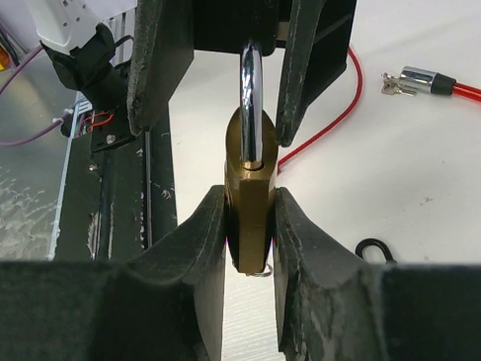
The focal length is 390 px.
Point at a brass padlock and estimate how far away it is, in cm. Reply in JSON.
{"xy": [251, 135], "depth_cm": 10.7}
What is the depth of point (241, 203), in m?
0.12
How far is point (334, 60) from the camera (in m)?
0.17
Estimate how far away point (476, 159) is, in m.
0.39
